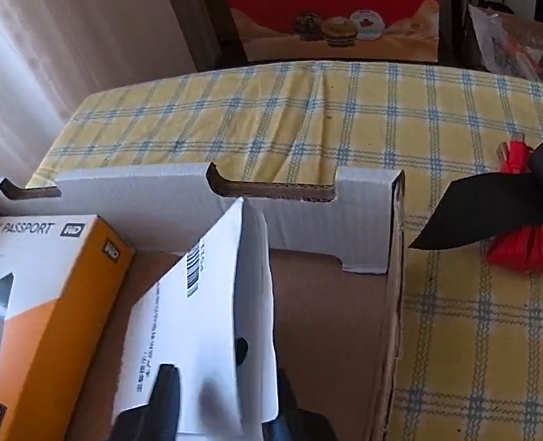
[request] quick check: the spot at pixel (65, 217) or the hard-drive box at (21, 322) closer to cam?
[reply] The hard-drive box at (21, 322)
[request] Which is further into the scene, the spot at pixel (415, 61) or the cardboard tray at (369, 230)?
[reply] The spot at pixel (415, 61)
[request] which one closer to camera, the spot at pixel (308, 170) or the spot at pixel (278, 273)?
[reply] The spot at pixel (278, 273)
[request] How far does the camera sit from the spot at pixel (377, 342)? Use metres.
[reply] About 0.169 metres
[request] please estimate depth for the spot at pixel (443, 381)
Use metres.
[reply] About 0.159 metres
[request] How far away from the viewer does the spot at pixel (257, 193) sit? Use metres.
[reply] About 0.172 metres
